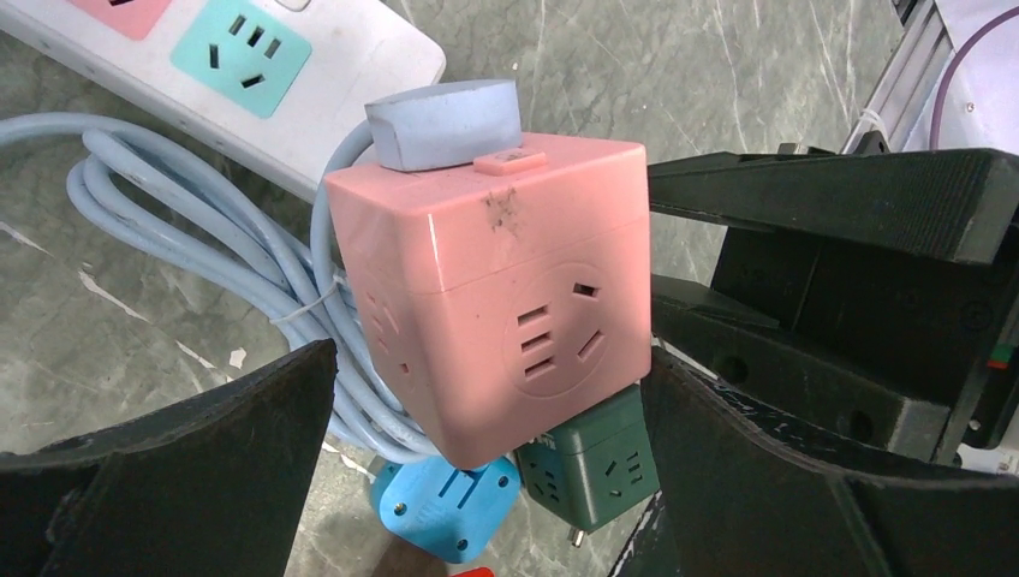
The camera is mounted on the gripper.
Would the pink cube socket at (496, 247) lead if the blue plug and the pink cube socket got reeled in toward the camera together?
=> yes
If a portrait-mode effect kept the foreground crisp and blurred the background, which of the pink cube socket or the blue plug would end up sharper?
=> the pink cube socket
